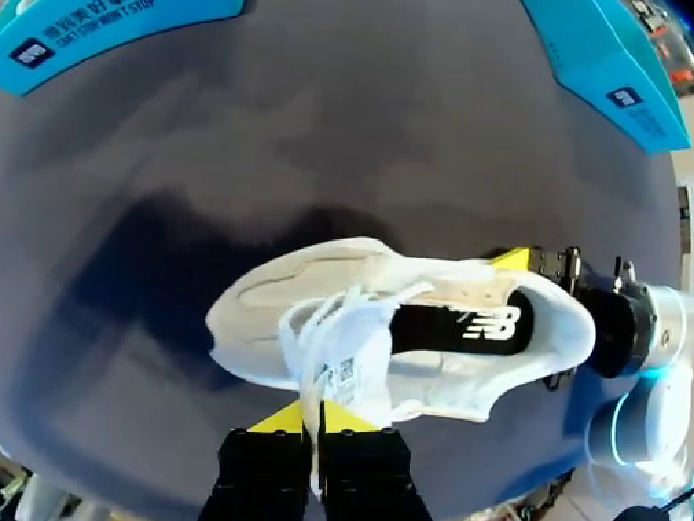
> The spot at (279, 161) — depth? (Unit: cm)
approx. 22.6 centimetres
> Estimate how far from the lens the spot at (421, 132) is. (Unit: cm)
approx. 24.4 centimetres
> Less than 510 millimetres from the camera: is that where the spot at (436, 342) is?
yes
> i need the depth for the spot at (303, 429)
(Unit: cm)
approx. 8.7 centimetres
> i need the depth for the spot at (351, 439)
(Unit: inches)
approx. 3.2 inches
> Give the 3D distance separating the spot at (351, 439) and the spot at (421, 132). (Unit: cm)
approx. 24.8 centimetres
